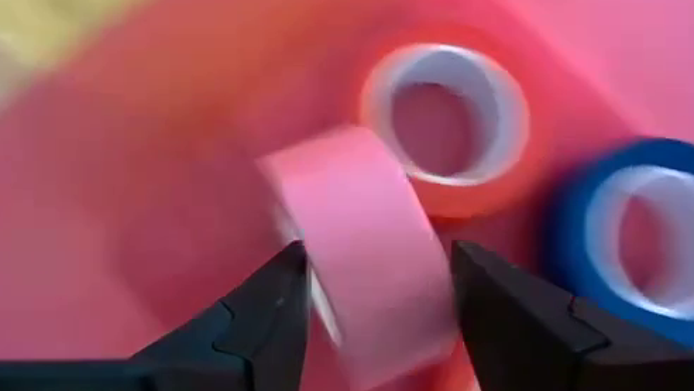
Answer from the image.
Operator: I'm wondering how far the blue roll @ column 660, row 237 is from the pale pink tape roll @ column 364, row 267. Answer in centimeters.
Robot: I'd say 12 cm.
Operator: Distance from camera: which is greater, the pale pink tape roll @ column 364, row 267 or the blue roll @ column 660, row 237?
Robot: The blue roll, I'd say.
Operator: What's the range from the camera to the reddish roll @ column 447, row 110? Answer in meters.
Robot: Somewhere near 0.16 m.
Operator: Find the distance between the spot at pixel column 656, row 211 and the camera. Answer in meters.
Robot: About 0.16 m from the camera.
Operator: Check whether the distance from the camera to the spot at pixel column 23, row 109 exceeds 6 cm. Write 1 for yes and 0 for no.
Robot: 1
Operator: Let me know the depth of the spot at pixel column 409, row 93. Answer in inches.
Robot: I'd say 6 in.
